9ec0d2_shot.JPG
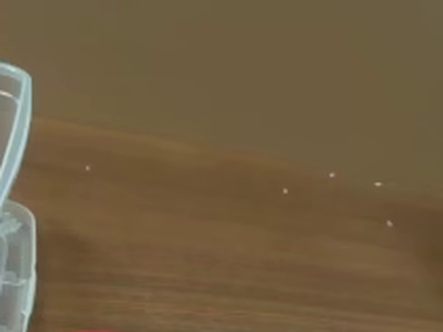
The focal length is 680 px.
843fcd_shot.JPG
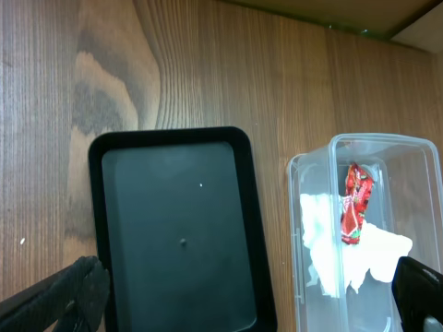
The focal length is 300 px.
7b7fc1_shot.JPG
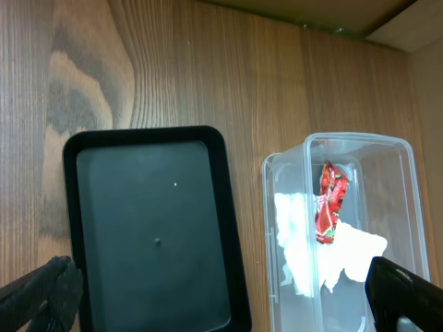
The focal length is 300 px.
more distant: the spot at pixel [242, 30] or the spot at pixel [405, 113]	the spot at pixel [405, 113]
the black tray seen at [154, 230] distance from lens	14.7 in
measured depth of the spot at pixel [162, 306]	14.3 in
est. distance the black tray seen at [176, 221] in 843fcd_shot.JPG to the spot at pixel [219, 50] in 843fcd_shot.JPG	9.8 in
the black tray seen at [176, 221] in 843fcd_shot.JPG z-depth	15.0 in
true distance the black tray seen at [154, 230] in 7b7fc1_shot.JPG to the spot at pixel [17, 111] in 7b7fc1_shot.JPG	8.3 in
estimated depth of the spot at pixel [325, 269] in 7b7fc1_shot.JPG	16.8 in
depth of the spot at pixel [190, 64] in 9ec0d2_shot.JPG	23.5 in
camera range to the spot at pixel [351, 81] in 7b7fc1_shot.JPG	21.1 in
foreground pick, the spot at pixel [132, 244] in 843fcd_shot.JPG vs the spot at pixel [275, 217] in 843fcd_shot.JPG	the spot at pixel [132, 244] in 843fcd_shot.JPG
